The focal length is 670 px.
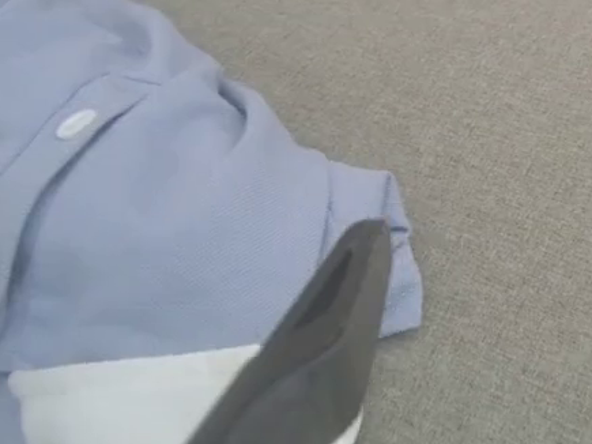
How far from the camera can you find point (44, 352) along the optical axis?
203 mm

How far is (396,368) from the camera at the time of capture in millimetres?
219

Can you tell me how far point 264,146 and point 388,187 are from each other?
0.140ft

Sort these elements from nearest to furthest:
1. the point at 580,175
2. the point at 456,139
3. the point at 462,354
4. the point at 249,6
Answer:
the point at 462,354 → the point at 580,175 → the point at 456,139 → the point at 249,6

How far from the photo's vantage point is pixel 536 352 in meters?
0.209

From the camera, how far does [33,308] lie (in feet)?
0.676

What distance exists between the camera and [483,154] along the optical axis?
0.879ft

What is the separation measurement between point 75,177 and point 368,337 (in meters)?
0.140

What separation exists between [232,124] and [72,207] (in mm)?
53

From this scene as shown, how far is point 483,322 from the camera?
220 mm

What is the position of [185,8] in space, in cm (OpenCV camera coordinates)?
(-5.6, -11.3, 37.9)

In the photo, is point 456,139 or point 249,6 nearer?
point 456,139

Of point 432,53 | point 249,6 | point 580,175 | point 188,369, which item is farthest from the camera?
point 249,6

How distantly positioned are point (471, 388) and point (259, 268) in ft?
0.245

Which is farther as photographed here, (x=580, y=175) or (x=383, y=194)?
(x=580, y=175)

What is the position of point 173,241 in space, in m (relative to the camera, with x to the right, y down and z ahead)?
(-0.031, 0.005, 0.200)

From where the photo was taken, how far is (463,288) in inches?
9.06

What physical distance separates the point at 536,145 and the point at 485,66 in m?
0.060

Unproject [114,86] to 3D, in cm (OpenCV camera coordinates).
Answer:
(-5.5, -4.4, 23.7)

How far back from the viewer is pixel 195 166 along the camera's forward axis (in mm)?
216

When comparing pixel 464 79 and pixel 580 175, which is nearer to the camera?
pixel 580 175

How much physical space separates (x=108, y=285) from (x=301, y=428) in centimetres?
13.0

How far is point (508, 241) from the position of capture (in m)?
0.238
